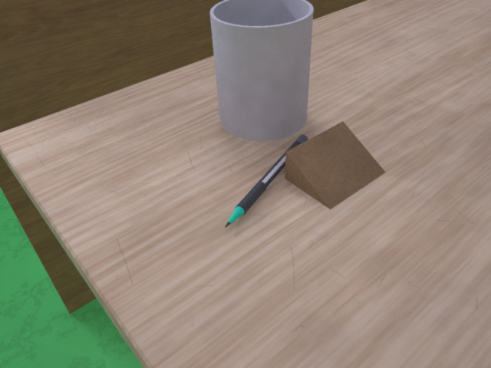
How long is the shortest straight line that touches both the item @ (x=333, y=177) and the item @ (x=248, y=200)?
approximately 5 millimeters
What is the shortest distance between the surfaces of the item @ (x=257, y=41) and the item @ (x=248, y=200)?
approximately 13 millimeters
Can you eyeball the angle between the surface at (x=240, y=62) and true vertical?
approximately 0°
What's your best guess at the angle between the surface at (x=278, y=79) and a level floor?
approximately 90°
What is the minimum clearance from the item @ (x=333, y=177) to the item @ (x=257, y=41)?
approximately 46 millimeters
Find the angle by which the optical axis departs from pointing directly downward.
approximately 50°
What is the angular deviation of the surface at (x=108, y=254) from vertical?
approximately 90°
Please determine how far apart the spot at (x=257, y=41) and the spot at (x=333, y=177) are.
approximately 129 millimeters
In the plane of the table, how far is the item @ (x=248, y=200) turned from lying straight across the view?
approximately 58°
